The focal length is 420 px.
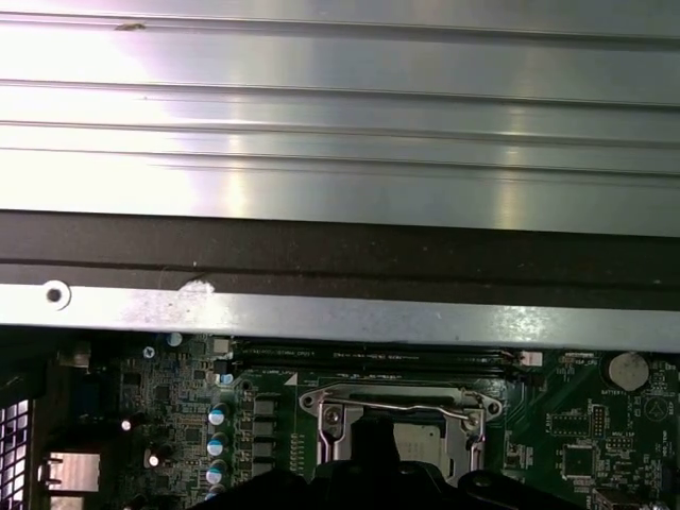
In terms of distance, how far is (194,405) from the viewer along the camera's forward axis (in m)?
0.21

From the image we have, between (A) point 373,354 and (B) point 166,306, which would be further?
(A) point 373,354

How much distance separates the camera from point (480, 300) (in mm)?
67

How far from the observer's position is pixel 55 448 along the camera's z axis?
185 millimetres

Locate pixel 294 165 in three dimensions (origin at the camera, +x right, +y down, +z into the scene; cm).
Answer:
(-2.5, -5.6, 24.4)

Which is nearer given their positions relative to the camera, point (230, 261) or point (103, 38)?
point (230, 261)

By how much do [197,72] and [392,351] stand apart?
192mm

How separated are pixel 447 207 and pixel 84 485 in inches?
8.94

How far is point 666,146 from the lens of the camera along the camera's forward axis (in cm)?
23.6

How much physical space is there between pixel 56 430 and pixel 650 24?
37.6cm

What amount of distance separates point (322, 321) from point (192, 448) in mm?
184

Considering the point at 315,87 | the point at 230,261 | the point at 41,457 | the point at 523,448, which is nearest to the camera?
the point at 230,261

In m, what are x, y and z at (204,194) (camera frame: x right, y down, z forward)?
(-0.079, -0.039, 0.247)

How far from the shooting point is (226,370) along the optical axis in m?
0.20

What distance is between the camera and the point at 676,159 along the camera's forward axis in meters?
0.24

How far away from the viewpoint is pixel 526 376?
199 mm

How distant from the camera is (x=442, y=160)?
24.1 cm

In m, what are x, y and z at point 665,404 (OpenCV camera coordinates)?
(0.169, 0.074, 0.214)

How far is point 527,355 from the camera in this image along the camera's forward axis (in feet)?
0.65

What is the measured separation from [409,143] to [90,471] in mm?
227

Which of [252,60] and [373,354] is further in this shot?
[252,60]

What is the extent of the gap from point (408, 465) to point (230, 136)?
0.20 m

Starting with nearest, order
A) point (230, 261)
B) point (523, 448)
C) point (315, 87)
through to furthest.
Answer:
1. point (230, 261)
2. point (523, 448)
3. point (315, 87)
